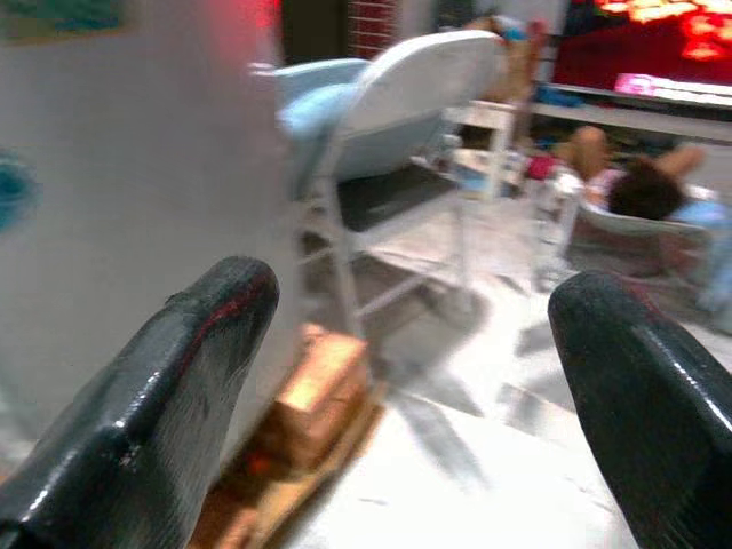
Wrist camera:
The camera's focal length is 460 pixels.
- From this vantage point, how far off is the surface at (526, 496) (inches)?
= 33.8
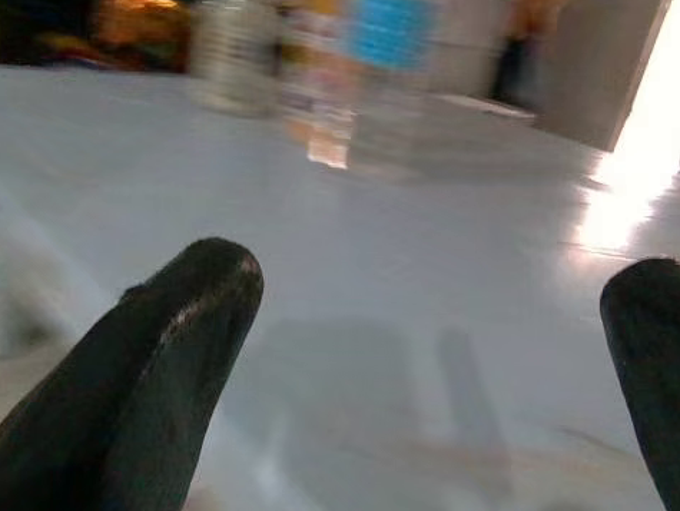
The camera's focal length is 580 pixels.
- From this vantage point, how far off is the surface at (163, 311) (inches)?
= 3.0
